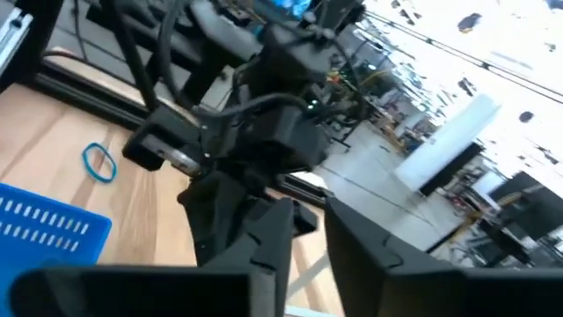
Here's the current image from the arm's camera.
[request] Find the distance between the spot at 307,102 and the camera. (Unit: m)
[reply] ~0.24 m
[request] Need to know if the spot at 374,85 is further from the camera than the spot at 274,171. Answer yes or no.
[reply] yes
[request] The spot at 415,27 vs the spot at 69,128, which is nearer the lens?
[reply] the spot at 69,128
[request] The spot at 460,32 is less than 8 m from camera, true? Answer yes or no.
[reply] yes
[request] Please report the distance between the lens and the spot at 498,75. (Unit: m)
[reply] ~4.01 m
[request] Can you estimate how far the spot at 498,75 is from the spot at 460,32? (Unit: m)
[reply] ~0.81 m
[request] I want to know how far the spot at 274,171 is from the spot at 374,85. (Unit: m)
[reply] ~4.95 m
